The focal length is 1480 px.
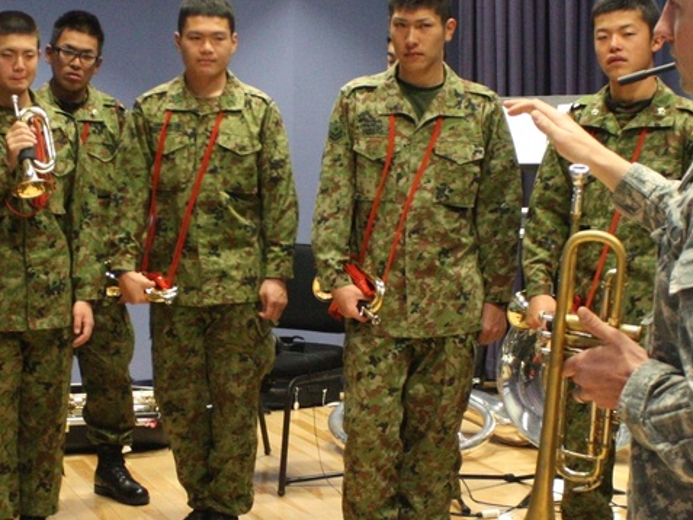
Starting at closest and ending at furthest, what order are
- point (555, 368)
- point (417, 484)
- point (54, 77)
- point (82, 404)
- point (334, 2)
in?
point (555, 368), point (417, 484), point (54, 77), point (82, 404), point (334, 2)

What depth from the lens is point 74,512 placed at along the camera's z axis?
558cm

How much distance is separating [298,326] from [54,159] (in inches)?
81.0

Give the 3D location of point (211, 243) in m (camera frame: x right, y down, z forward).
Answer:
(-0.44, -0.06, 4.87)

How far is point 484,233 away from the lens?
460 centimetres

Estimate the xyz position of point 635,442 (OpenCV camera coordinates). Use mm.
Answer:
(377, 239, 1972)

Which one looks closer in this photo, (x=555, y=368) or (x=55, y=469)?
(x=555, y=368)

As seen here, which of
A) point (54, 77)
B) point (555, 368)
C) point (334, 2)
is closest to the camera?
point (555, 368)

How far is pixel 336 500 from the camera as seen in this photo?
586cm

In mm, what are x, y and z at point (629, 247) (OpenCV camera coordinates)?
(804, -33, 4332)

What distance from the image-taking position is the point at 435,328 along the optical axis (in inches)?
176

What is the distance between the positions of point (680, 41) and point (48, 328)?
10.2ft

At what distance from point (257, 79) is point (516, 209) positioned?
3.42 metres

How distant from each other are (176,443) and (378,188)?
1175 mm

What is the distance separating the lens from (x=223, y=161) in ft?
16.0

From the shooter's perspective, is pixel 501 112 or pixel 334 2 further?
pixel 334 2

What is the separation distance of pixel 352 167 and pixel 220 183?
514 mm

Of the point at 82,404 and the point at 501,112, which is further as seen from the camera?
the point at 82,404

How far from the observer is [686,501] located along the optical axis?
1974mm

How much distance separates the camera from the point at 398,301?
4.48 metres

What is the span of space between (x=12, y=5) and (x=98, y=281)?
9.57 feet

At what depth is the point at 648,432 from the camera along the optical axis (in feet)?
6.18

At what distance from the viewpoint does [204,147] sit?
4870mm
